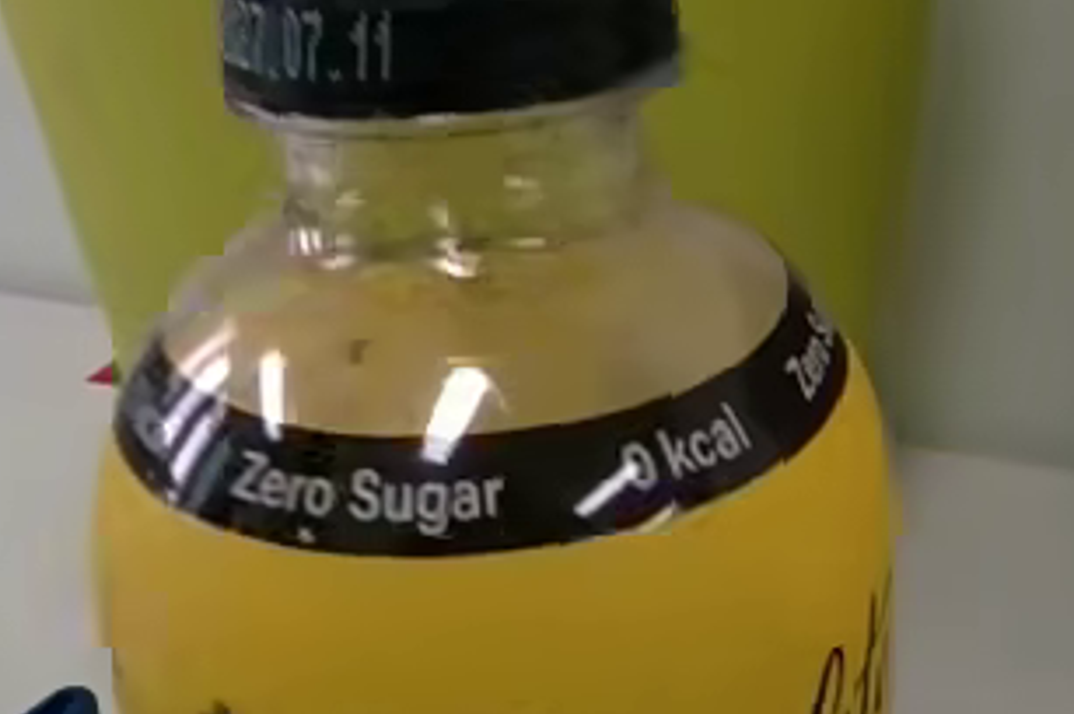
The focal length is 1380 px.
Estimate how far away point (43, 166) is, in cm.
51.8
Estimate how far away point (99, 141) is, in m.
0.24
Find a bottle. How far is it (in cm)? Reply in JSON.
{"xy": [495, 617], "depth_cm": 8.1}
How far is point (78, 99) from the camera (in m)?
0.23
